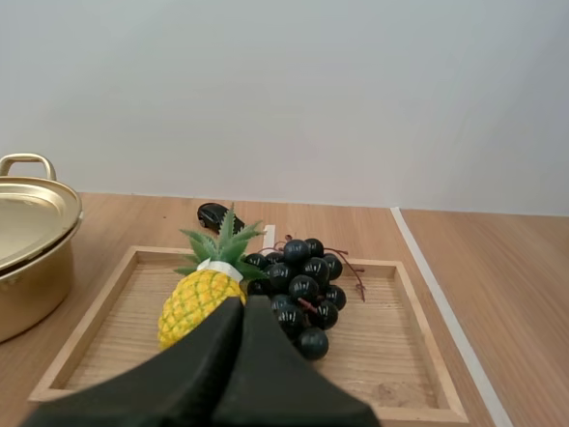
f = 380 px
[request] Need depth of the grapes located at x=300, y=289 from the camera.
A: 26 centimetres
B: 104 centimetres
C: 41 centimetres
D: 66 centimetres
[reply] A
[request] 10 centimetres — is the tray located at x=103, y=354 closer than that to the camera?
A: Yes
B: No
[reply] B
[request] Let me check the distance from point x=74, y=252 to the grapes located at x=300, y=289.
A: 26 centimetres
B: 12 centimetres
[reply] A
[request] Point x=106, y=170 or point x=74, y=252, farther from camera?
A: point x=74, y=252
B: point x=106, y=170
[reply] B
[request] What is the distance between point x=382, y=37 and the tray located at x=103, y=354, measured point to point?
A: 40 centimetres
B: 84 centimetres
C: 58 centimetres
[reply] A
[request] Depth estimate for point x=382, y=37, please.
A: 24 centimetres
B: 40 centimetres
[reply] B
